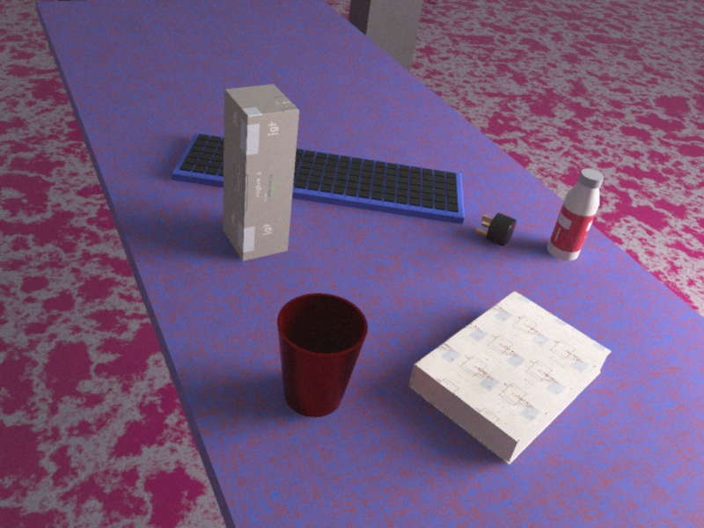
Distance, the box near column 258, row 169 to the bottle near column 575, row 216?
43.5 cm

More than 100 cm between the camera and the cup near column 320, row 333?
no

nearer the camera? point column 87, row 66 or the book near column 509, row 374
the book near column 509, row 374

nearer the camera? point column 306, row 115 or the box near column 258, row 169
the box near column 258, row 169

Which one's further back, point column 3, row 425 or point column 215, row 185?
point column 3, row 425

